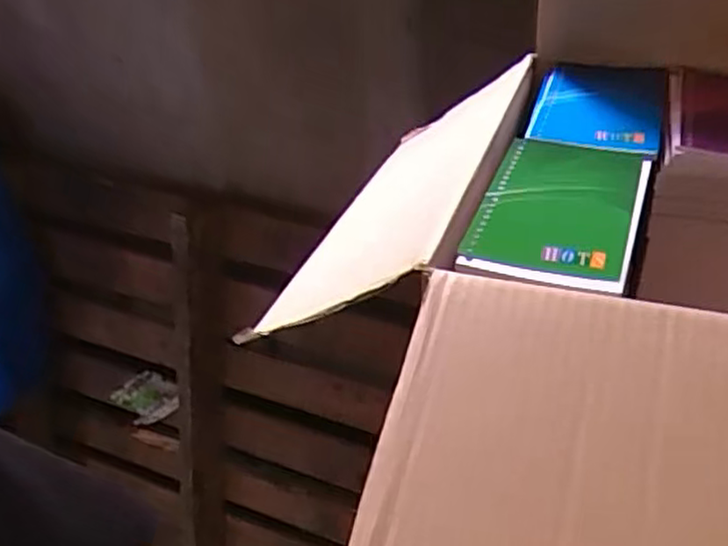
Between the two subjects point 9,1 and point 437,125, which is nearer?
point 437,125

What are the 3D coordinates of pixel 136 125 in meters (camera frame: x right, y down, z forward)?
(-0.385, -0.249, 1.239)

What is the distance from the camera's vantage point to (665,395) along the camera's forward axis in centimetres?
27.5

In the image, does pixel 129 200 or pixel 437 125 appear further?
pixel 129 200

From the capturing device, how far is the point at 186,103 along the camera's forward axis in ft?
3.97

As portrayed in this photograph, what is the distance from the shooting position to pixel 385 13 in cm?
116.9

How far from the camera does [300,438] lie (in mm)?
1255

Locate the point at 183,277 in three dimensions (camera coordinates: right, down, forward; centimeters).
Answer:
(-31.6, 1.0, 125.9)

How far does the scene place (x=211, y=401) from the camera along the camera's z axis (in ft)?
4.32

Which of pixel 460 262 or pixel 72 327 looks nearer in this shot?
pixel 460 262

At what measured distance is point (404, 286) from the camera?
101.1cm

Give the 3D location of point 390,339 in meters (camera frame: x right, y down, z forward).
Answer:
(0.041, 0.102, 1.069)

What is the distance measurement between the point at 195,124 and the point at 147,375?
1.592ft

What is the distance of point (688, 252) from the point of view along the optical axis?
0.45 meters

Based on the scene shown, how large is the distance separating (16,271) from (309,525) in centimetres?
70.5

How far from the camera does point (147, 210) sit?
1251 mm

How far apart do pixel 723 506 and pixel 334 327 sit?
87.1 centimetres

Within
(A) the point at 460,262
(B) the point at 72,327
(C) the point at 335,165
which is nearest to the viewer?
(A) the point at 460,262

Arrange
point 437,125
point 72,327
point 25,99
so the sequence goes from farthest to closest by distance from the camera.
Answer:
point 72,327 → point 25,99 → point 437,125

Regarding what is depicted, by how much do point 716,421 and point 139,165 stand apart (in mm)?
1144

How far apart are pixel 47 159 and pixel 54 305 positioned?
282 mm

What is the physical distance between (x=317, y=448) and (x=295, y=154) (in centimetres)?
51.2

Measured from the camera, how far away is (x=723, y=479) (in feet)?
0.84
